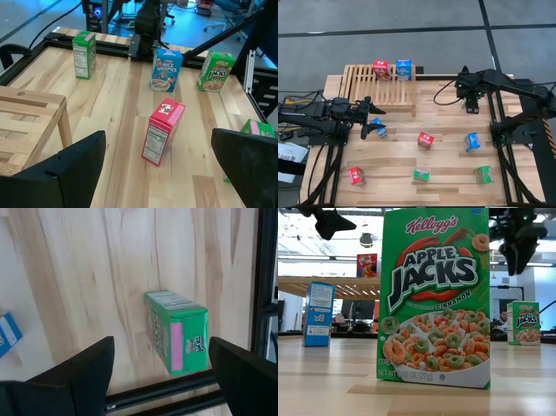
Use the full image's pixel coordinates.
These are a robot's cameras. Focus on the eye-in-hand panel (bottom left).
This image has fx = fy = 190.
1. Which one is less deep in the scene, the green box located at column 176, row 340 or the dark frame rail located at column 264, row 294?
green box
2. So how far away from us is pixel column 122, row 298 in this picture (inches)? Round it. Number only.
11
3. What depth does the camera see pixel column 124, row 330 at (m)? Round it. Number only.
0.30
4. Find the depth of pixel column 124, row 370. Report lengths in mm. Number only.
318
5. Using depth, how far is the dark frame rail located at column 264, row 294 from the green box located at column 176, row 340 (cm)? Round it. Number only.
24
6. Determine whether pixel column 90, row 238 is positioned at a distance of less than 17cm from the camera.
Nope.
